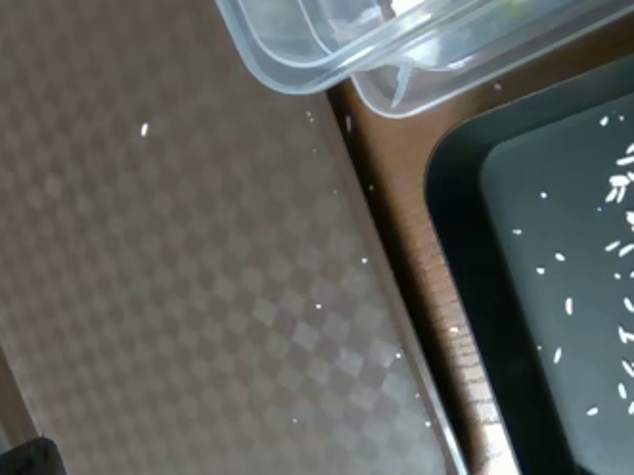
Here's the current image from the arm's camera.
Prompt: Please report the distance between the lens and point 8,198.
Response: It's 37 centimeters away.

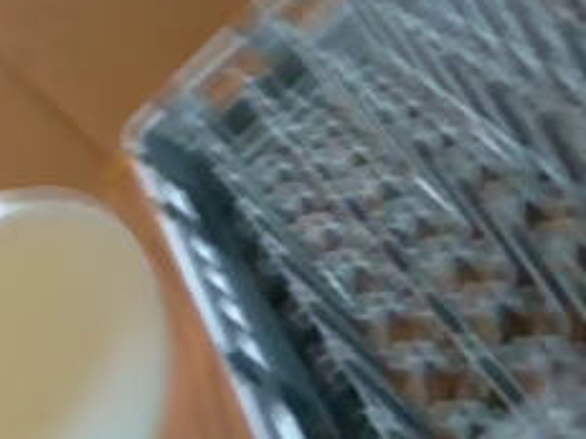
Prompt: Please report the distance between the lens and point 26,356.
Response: It's 14 centimeters away.

